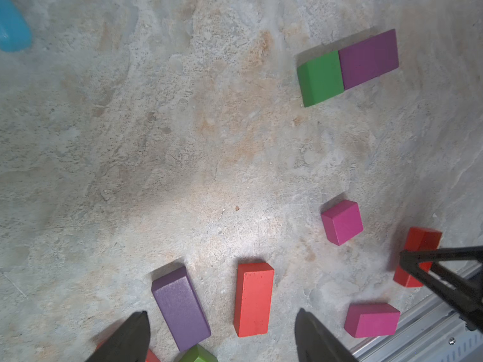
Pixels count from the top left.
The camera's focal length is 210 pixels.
Homework: given the wrist camera view, must the robot's hand move up or down to point directly at the green block at 320,74? Return JSON.
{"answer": "up"}
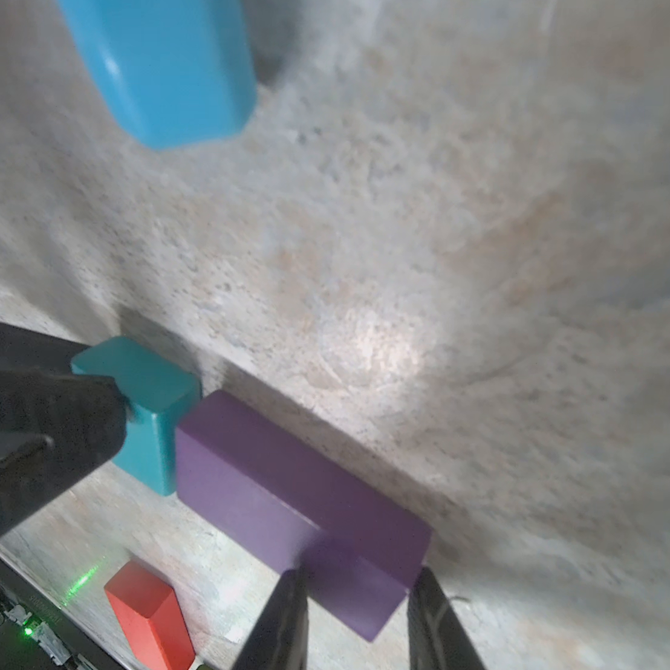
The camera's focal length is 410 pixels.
Homework: given the wrist camera view, must the robot's hand move up or down to point directly at the red block at 141,597? Return JSON.
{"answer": "down"}
